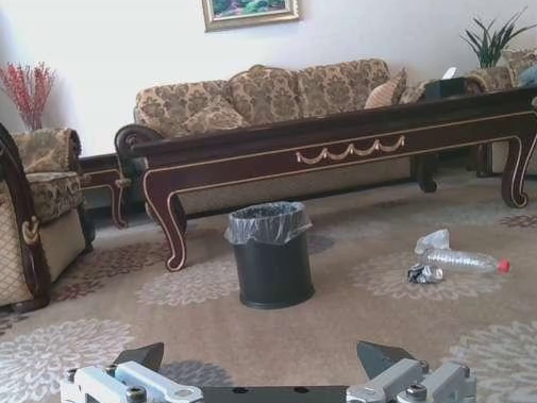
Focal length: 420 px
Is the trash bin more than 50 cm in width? no
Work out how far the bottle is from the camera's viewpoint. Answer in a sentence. Relative to the camera, the bottle sits at a depth of 125.6 cm.
